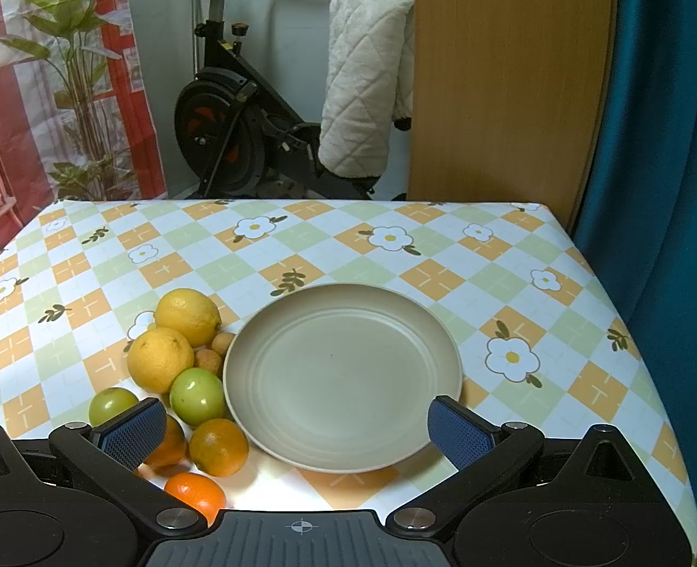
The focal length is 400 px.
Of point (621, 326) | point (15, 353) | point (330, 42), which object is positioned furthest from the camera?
point (330, 42)

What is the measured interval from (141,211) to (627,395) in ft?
2.27

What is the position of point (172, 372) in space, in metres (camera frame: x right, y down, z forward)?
(-0.139, 0.070, 0.293)

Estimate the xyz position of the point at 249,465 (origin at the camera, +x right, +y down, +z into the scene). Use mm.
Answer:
(-72, 137, 277)

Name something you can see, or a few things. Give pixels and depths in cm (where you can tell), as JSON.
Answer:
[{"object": "beige plate", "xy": [342, 375], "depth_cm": 34.0}, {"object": "exercise bike", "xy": [229, 133], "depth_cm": 126.1}, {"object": "white quilt", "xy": [359, 90], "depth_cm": 77.6}, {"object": "wooden panel", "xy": [504, 68], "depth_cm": 51.6}, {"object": "blue curtain", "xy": [666, 144]}, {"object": "table", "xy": [424, 246], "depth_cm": 49.6}]

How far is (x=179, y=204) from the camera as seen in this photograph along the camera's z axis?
23.15 inches

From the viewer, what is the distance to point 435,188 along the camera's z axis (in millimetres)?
712

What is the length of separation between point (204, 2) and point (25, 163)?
1.06 meters

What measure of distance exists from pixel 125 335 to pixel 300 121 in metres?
0.95

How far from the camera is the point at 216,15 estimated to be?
1.04 m

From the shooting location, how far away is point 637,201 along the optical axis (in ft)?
1.54

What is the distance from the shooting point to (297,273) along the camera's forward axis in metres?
0.45

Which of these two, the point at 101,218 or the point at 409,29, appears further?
the point at 409,29

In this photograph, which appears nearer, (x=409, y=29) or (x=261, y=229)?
(x=261, y=229)

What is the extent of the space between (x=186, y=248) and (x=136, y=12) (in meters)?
1.30

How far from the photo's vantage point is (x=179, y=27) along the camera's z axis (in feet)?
4.24

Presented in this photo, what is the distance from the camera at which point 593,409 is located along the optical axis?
31.0 centimetres

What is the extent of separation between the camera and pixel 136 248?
493mm
